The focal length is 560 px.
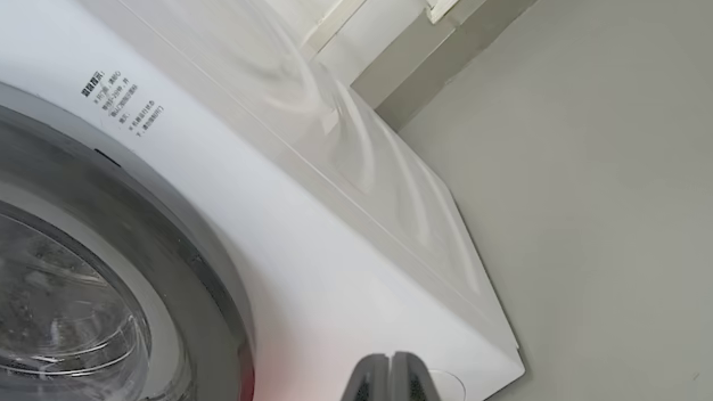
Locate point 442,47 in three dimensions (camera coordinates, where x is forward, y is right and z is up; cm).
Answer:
(128.4, 18.2, 32.0)

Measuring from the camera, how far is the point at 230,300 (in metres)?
0.462

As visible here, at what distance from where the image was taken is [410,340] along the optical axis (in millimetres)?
555

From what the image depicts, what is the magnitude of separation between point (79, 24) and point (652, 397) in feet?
1.849

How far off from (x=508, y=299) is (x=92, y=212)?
0.522 meters

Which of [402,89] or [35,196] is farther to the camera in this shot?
[402,89]

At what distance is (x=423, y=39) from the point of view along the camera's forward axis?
1371 millimetres

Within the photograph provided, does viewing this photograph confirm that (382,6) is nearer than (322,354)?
No

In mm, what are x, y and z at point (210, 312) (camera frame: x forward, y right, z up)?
(464, -125, -93)

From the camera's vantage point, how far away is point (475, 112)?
3.802 ft

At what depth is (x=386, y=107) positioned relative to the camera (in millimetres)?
1331

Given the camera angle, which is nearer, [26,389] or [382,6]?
[26,389]

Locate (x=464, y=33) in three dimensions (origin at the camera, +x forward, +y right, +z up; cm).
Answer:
(127.4, 22.6, 34.5)

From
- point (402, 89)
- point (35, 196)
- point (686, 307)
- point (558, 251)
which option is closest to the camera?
point (35, 196)

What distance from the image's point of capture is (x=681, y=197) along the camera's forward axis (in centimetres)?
63.9

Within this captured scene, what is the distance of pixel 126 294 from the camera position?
0.481m

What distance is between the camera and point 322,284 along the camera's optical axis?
1.675 ft

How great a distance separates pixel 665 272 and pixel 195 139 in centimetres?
49.0

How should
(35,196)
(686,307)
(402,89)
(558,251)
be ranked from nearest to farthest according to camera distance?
1. (35,196)
2. (686,307)
3. (558,251)
4. (402,89)

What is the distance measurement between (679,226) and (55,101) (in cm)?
60.9

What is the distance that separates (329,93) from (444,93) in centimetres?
61.0

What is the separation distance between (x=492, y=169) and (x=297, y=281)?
564mm

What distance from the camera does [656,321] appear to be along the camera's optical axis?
1.824 ft
